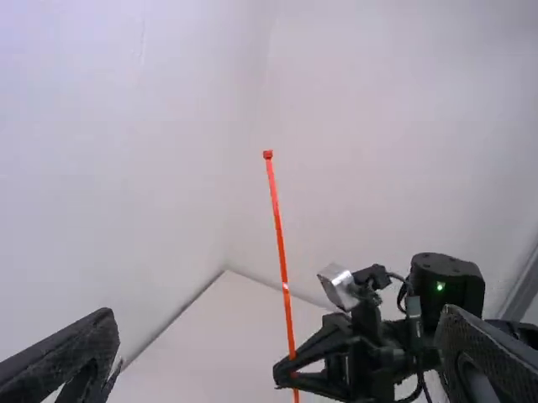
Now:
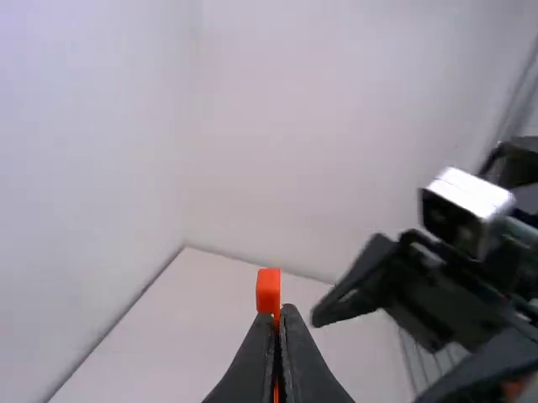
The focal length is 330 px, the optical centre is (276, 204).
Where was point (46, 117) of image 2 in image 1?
[123, 141]
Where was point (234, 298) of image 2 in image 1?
[270, 328]
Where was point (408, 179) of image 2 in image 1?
[462, 226]
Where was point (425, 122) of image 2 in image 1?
[485, 169]
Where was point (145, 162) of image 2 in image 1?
[200, 185]
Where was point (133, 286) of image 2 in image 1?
[174, 303]
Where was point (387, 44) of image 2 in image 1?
[449, 88]
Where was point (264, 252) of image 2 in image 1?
[303, 284]
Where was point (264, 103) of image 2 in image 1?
[318, 138]
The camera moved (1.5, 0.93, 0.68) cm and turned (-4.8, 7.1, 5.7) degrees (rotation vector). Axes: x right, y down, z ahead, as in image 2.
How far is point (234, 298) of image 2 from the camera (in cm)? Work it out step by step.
Same point in image 1: (270, 328)
Lens distortion: small
Without the rotation = (270, 328) rotated by (4.8, -7.1, -5.7) degrees = (240, 300)
Shift in x = 240 - 234 = 6 px, too small to triangulate
Estimated depth ≈ 88.8 cm
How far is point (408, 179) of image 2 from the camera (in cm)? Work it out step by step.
Same point in image 1: (462, 226)
Lens distortion: small
Without the rotation = (462, 226) rotated by (4.8, -7.1, -5.7) degrees = (411, 182)
Shift in x = 411 - 408 = 3 px, too small to triangulate
Estimated depth ≈ 88.9 cm
